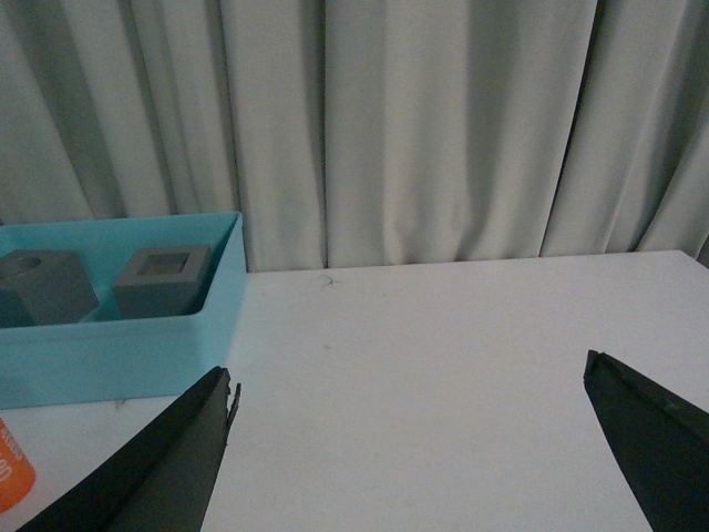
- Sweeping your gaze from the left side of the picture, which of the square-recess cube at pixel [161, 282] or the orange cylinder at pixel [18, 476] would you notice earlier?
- the orange cylinder
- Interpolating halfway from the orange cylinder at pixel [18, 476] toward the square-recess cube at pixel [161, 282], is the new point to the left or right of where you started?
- right
